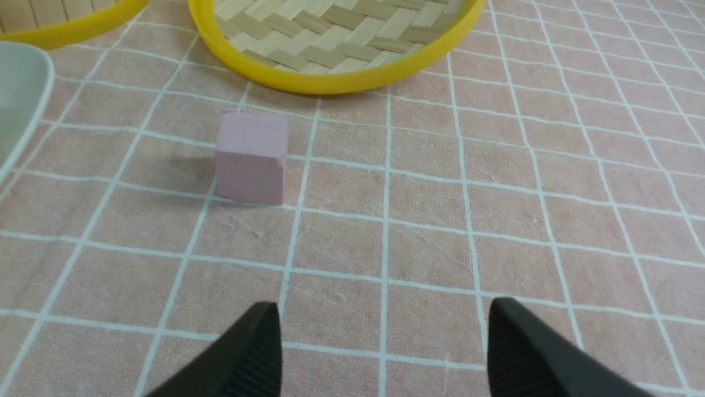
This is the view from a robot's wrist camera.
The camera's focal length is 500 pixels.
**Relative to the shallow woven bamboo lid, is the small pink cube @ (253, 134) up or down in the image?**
Down

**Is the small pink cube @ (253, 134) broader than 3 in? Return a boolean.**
False

